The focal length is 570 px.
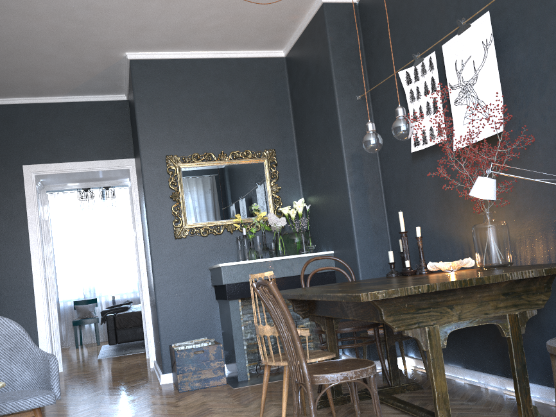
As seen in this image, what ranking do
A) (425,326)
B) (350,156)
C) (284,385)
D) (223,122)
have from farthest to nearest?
(223,122), (350,156), (284,385), (425,326)

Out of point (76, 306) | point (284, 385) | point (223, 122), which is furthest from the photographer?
point (76, 306)

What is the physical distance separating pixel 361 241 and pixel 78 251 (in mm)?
7278

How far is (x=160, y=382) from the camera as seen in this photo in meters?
4.91

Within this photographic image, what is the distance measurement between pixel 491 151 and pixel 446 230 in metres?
0.93

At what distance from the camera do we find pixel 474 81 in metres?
3.18

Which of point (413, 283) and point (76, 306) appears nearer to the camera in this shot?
point (413, 283)

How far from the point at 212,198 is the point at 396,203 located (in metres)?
1.77

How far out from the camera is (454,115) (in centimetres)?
339

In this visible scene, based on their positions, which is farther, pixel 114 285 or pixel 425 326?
pixel 114 285

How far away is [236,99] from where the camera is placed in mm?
5500

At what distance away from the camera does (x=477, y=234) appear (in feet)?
9.42

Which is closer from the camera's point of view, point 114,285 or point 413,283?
point 413,283

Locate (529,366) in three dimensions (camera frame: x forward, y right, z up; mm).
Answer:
(3057, 1366, -858)

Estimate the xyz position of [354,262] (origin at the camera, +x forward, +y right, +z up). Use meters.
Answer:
(4.47, 0.60, -0.43)

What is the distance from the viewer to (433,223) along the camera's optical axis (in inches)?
153

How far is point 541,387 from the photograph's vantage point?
2.95m

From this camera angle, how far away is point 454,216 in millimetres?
3630

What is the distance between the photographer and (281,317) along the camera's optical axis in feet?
7.80

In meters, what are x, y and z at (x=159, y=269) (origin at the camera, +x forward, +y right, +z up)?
(5.08, -1.06, -0.55)

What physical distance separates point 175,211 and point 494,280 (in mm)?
3447

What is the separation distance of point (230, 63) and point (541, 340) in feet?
12.4

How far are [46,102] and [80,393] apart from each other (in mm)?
3091
